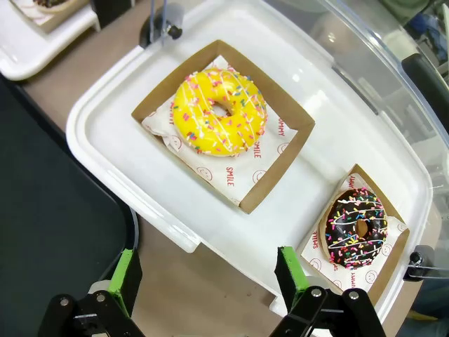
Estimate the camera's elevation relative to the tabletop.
253 mm.
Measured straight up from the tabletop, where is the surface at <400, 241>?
27 mm.
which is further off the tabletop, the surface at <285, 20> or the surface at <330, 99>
The surface at <285, 20>.
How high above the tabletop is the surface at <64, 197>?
0 mm.
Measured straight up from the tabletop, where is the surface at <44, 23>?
20 mm.
